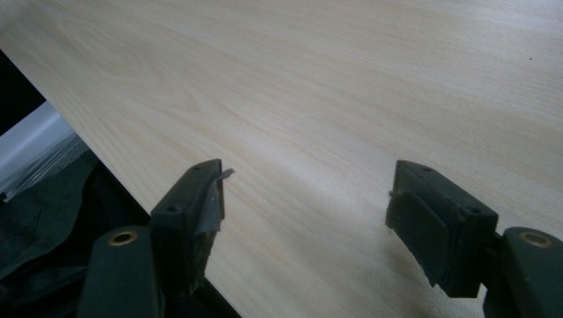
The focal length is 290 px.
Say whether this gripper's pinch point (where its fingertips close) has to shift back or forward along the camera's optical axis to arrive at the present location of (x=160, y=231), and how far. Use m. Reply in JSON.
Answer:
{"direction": "back", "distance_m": 0.045}

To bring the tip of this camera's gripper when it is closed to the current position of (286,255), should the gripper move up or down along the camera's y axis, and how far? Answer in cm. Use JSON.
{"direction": "down", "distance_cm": 3.5}

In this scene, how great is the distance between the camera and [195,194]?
0.08 m

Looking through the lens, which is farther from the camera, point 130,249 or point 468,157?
point 468,157

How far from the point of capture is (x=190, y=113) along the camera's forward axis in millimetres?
185

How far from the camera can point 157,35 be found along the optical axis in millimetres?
245

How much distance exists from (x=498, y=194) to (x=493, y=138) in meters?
0.03

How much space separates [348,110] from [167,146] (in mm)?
109

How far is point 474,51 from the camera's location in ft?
0.48

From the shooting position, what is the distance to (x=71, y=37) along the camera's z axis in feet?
0.95

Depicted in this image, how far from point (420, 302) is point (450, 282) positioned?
0.05 metres

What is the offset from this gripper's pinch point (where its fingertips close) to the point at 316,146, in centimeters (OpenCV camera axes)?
(0.9, -1.3, 3.4)

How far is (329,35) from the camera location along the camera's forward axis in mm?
184

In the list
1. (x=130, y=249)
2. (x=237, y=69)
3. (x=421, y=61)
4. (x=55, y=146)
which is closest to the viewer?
(x=130, y=249)

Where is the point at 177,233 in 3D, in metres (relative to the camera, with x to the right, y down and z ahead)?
(-0.024, 0.018, 0.068)

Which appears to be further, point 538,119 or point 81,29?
point 81,29

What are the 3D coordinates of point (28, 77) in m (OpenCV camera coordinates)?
(-0.239, -0.077, 0.272)

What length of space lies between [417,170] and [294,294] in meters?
0.07

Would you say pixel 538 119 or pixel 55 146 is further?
pixel 55 146

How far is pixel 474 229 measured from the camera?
0.06 metres

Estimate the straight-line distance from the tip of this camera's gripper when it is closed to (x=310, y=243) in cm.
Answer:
3.2

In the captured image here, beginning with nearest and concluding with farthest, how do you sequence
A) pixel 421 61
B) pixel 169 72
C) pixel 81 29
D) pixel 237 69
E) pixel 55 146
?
pixel 421 61 → pixel 237 69 → pixel 169 72 → pixel 81 29 → pixel 55 146

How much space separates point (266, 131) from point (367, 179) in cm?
6.1

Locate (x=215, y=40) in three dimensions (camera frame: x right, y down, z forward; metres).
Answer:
(-0.049, -0.089, 0.216)

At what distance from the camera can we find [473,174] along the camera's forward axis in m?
0.12

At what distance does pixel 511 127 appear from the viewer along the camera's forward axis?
0.402ft

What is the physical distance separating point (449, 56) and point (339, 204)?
0.10m
